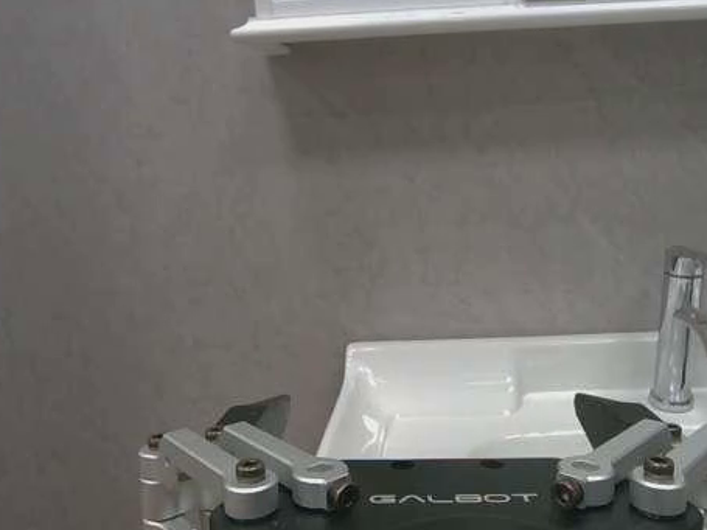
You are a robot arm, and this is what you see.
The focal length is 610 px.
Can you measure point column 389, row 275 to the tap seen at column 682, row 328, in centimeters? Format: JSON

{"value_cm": 34.7}

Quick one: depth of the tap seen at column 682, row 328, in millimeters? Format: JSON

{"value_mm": 650}

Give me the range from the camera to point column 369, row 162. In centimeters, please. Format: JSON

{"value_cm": 74.1}

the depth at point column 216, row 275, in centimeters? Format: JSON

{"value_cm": 79.9}

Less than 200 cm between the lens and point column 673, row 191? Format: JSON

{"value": true}

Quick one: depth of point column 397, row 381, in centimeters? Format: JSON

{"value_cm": 75.2}

